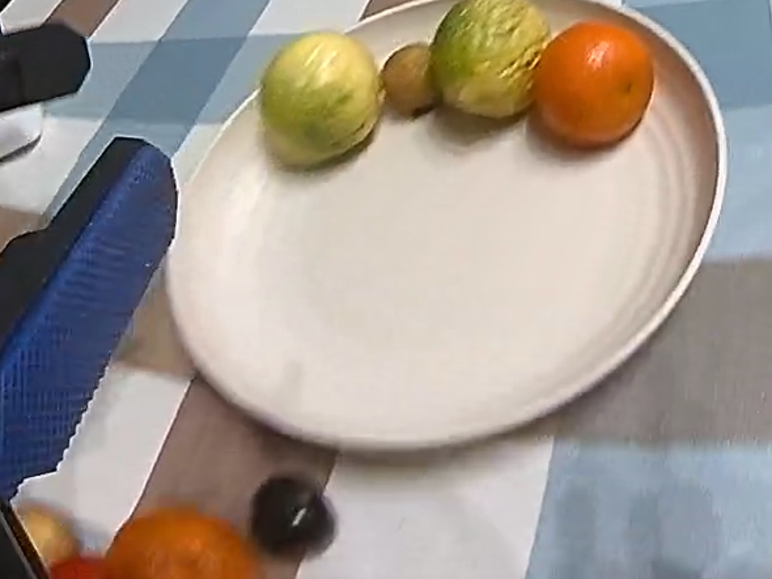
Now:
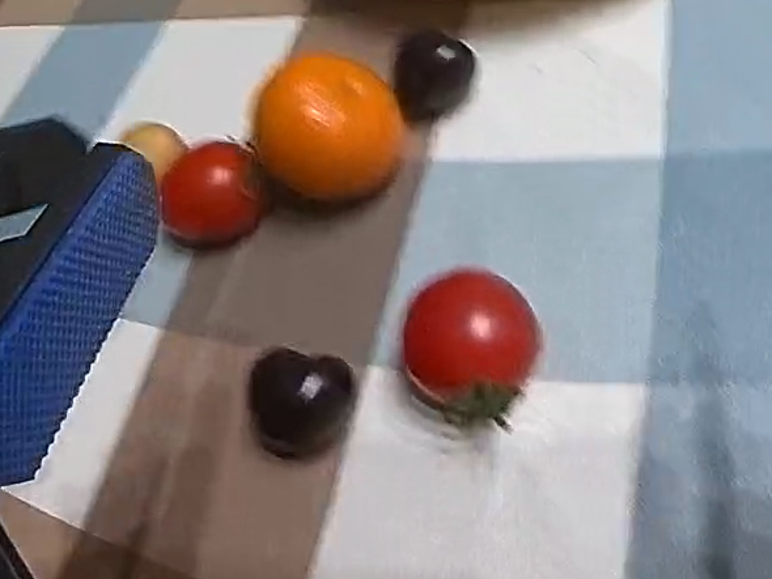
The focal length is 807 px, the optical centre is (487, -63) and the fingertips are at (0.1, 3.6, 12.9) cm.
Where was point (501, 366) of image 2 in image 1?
out of view
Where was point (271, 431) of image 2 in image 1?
out of view
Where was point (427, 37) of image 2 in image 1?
[289, 484]
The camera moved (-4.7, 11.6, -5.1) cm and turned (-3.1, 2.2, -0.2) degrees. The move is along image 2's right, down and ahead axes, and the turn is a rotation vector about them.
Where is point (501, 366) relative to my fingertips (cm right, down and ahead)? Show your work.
Same point in image 1: out of view, so can't triangulate
Depth by eye ≈ 14.7 cm
Right of the camera ≈ 0.3 cm
Down from the camera ≈ 8.7 cm
Offset = (right, down, depth) - fingertips = (0.3, 8.7, 14.7) - (0.1, 3.6, 12.9) = (0.2, 5.1, 1.8) cm
Between the fingers? no
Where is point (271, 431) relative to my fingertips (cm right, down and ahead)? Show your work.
Same point in image 1: out of view, so can't triangulate
Depth by eye ≈ 15.0 cm
Right of the camera ≈ -4.8 cm
Down from the camera ≈ 11.0 cm
Offset = (right, down, depth) - fingertips = (-4.8, 11.0, 15.0) - (0.1, 3.6, 12.9) = (-4.9, 7.4, 2.1) cm
Between the fingers? no
